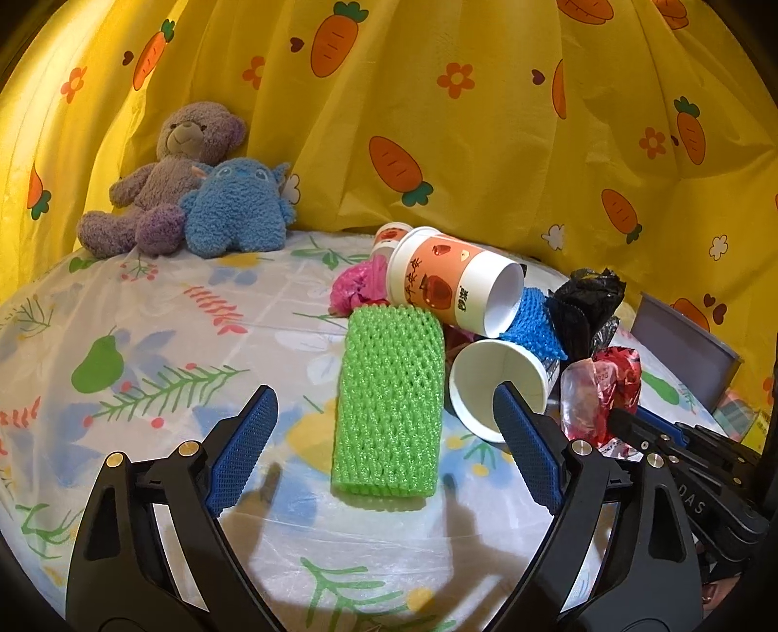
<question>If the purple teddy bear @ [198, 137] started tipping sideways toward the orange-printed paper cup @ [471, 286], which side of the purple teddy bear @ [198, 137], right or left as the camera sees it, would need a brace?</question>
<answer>Right</answer>
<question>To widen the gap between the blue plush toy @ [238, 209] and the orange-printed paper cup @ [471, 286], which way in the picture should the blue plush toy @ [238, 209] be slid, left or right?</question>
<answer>Left</answer>
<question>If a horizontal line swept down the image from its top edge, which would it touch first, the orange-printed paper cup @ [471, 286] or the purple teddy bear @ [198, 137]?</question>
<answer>The purple teddy bear</answer>
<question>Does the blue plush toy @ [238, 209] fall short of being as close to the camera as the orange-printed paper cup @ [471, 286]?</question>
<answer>Yes</answer>
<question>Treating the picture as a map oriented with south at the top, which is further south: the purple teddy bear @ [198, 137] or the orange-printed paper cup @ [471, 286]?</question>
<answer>The purple teddy bear</answer>
